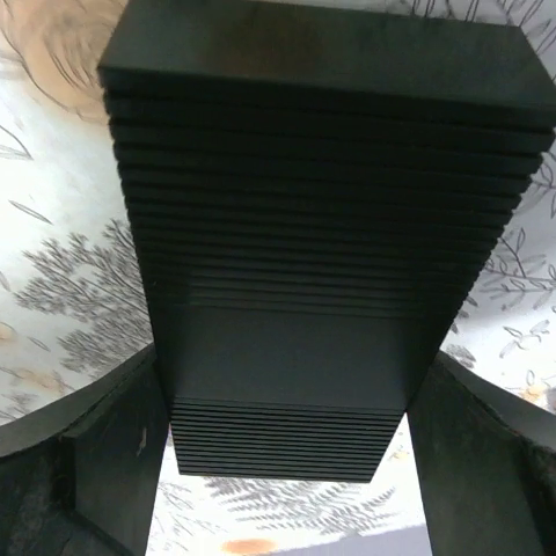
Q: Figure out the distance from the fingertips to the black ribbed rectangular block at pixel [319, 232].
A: 0.067 m
